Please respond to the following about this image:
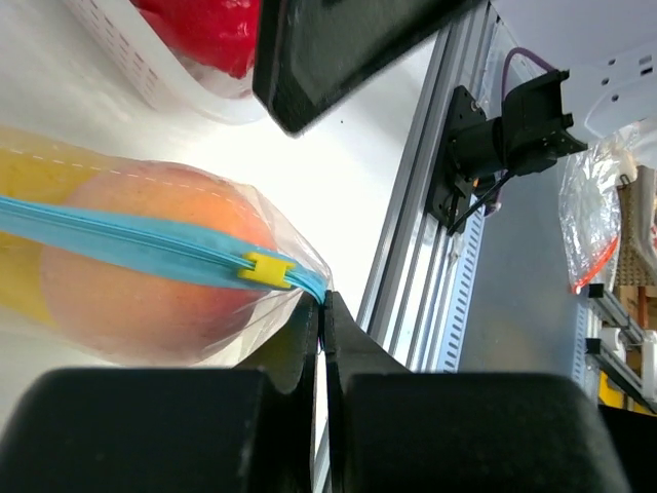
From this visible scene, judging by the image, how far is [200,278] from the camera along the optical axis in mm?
114

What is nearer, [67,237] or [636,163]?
[67,237]

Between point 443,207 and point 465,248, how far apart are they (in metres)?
0.068

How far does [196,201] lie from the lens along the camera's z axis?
0.120 metres

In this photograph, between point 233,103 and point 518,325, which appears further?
point 518,325

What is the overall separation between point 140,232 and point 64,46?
220mm

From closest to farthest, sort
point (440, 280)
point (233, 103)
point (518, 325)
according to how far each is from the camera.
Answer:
point (233, 103), point (440, 280), point (518, 325)

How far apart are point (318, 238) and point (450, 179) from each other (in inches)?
8.53

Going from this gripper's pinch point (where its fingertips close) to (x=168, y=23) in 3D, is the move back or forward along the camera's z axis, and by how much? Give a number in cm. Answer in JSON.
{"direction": "forward", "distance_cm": 8.5}

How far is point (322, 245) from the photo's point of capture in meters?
0.363

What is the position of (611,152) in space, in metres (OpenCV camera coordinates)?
(0.583, -0.203, 0.820)

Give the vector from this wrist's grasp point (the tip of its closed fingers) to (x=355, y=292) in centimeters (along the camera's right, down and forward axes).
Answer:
(2.6, 2.1, 23.4)

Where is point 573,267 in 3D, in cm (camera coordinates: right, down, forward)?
(44.3, 3.1, 72.3)

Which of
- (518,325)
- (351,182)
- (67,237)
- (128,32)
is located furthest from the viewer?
(518,325)

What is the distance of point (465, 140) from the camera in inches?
18.92

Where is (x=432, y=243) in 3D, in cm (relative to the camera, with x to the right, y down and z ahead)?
(12.0, -0.7, 46.8)

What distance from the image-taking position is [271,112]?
117 millimetres

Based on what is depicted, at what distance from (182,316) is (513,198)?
0.600 meters

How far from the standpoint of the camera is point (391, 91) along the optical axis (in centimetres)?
45.1

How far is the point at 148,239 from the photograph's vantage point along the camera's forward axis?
0.353ft

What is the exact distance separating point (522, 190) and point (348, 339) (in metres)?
0.624

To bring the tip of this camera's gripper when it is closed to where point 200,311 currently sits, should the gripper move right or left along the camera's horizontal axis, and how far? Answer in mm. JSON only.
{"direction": "left", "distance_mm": 36}

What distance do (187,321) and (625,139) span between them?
0.993 meters

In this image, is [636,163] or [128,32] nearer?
[128,32]

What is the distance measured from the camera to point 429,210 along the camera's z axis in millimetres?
466

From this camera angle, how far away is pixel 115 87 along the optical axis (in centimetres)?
26.5

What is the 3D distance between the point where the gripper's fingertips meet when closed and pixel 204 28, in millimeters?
188
